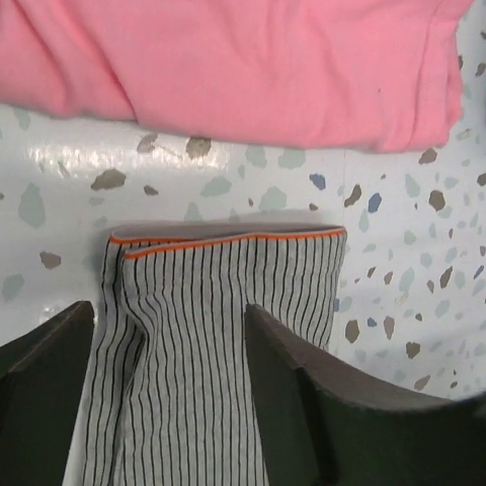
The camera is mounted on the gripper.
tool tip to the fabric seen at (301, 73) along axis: 16 cm
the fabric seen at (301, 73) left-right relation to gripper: Right
